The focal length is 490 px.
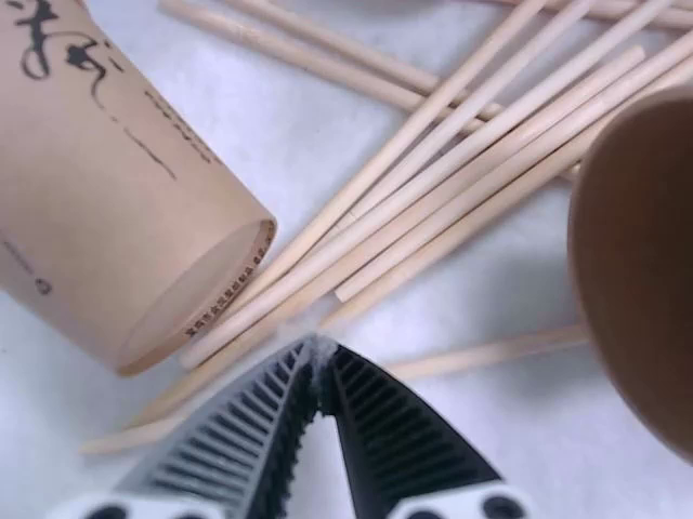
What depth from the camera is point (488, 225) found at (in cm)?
13.9

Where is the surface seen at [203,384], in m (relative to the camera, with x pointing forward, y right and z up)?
(0.140, -0.041, -0.036)

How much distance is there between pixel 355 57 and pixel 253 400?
0.107 metres

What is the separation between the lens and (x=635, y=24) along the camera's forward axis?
0.448 feet

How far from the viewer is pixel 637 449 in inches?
4.96

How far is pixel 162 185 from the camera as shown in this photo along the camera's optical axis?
0.325ft

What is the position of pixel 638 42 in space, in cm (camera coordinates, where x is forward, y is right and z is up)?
(14.1, 8.4, 6.3)

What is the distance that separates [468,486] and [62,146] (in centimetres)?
9.5

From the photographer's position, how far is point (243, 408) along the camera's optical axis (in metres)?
0.095

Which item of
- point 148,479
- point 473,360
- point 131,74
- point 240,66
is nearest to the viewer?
point 148,479

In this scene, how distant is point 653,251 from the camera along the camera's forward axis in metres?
0.115

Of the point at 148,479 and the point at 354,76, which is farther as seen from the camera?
the point at 354,76

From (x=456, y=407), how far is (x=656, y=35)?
4.77 inches

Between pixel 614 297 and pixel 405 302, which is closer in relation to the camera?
pixel 614 297

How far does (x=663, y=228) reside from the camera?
113 mm

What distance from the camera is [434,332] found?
13.7cm

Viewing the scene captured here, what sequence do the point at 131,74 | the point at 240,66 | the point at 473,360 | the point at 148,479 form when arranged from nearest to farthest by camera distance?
the point at 148,479
the point at 131,74
the point at 473,360
the point at 240,66

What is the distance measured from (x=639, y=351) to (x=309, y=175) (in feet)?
0.323

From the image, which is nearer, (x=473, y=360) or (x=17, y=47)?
(x=17, y=47)

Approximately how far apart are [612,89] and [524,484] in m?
0.108

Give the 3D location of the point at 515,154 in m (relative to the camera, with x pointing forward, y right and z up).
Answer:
(0.133, 0.046, 0.029)

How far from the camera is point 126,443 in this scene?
139 millimetres
